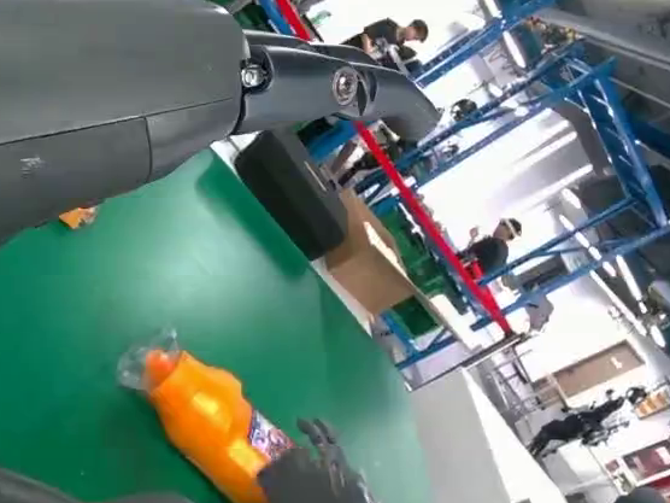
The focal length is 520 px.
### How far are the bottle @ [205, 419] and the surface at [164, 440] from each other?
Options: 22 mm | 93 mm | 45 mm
45 mm

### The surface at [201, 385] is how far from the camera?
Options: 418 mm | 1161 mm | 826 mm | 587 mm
418 mm

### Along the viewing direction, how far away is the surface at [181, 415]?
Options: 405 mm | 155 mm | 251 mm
405 mm

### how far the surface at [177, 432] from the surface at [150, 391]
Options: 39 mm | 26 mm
39 mm

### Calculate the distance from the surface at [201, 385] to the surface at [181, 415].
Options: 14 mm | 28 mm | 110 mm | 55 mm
28 mm

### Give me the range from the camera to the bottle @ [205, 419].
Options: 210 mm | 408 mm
408 mm

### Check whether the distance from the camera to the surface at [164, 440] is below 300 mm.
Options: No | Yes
No

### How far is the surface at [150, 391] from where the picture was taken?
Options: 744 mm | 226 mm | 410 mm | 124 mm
410 mm

